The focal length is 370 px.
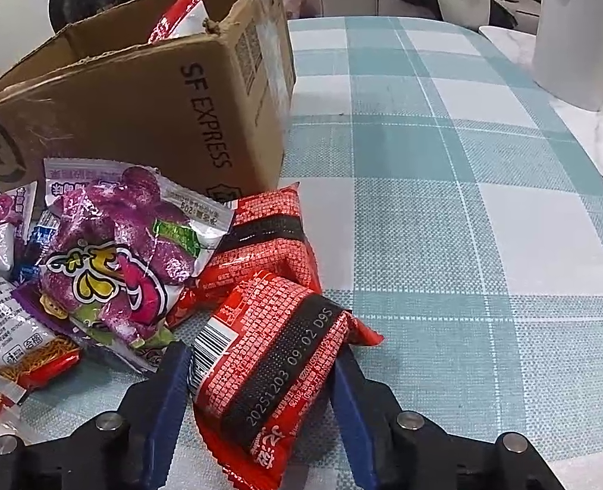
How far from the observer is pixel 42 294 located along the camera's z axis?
147 mm

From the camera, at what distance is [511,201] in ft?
0.69

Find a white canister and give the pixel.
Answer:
[574,29]

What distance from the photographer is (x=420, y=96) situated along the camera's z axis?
11.96 inches

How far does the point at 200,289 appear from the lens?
0.507 ft

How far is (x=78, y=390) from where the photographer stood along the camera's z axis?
0.15 metres

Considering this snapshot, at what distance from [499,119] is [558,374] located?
0.732ft

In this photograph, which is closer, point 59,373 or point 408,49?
point 59,373

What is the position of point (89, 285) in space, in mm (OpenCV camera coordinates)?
(-94, 17, 143)

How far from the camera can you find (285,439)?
104 mm

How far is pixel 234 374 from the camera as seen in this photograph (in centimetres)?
11.7

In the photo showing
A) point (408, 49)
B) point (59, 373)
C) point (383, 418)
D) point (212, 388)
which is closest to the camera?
point (383, 418)

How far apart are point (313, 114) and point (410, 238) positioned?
0.15m

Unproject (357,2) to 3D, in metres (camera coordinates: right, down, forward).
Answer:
(0.230, -0.890, 1.122)

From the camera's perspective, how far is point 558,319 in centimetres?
15.6

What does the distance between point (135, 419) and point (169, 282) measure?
7.9 cm

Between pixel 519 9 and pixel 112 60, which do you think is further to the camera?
pixel 519 9

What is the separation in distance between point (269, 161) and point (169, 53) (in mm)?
88
